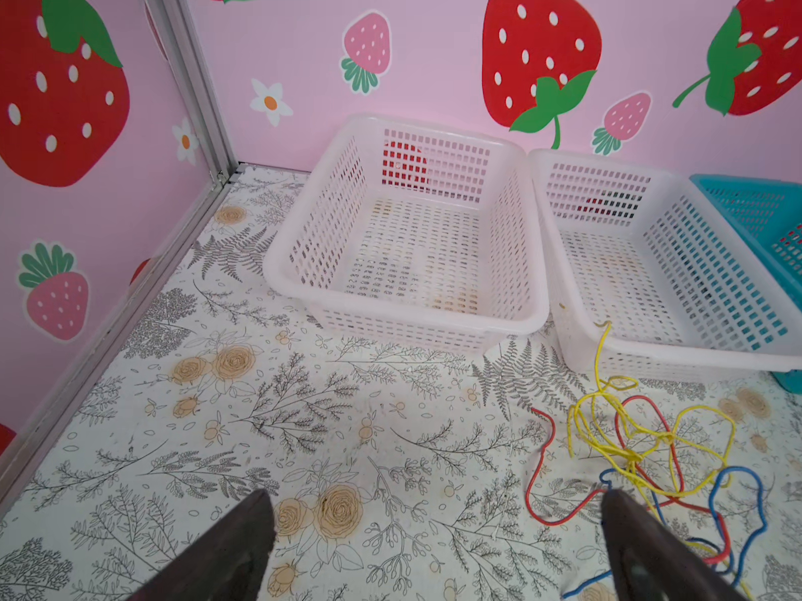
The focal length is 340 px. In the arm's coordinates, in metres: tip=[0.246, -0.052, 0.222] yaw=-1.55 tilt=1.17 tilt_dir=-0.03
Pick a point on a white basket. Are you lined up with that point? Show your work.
White basket: pixel (405, 249)
Where the gripper would land if it went straight down: (400, 581)
Offset right in the image ~ -0.019 m
Offset up in the image ~ 0.357 m
Image right, in the arm's axes = (cos(yaw), sin(yaw)) = (cos(-1.55), sin(-1.55)) = (0.021, -1.000)
Image up, in the arm's axes = (-sin(yaw), cos(yaw)) = (1.000, 0.021)
Move = offset right * image right + offset up * image up = -0.019 * (0.021, -1.000) + 0.357 * (1.000, 0.021) = (0.357, 0.026) m
Goal = tip + move = (0.246, -0.052) + (0.357, 0.026) = (0.603, -0.026) m
Length of the move = sqrt(0.357**2 + 0.026**2) = 0.358 m
Lined up (within 0.02 m)? 0.358 >= 0.02, so no
